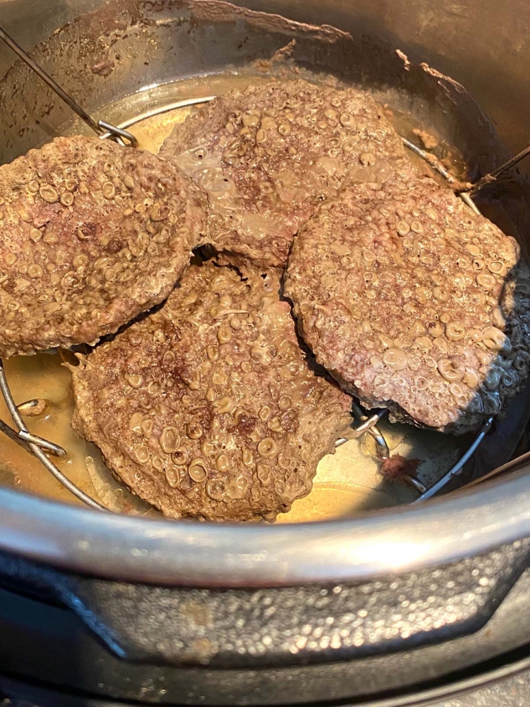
- How wide does the ground beef patty at (210, 402) measure? Report lengths in m.
- 0.097 metres
